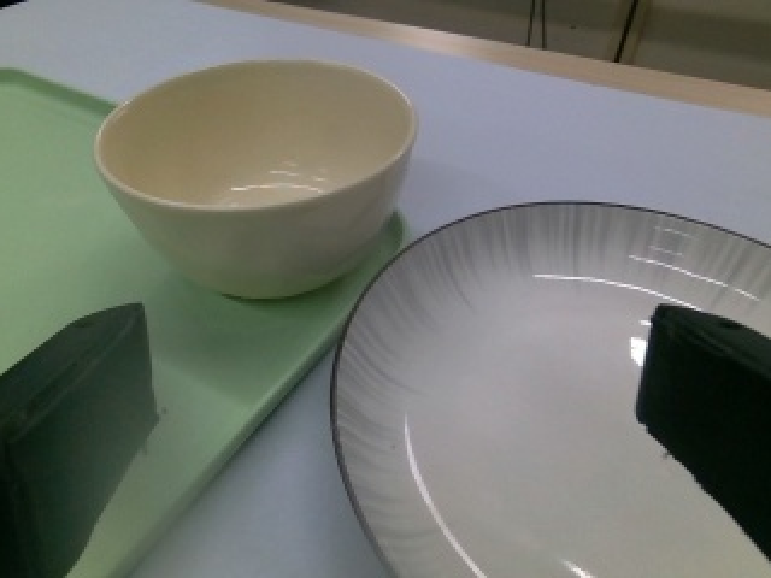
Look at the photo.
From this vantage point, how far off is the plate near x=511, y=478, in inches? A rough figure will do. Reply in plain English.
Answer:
The estimated depth of the plate near x=511, y=478 from the camera is 6 in.
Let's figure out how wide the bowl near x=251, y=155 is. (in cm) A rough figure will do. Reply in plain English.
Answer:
The bowl near x=251, y=155 measures 10 cm across.
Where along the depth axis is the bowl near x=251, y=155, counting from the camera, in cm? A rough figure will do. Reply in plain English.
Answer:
The camera is separated from the bowl near x=251, y=155 by 26 cm.
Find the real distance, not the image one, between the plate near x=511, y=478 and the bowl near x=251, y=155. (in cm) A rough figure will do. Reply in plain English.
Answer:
The Euclidean distance from the plate near x=511, y=478 to the bowl near x=251, y=155 measures 19 cm.
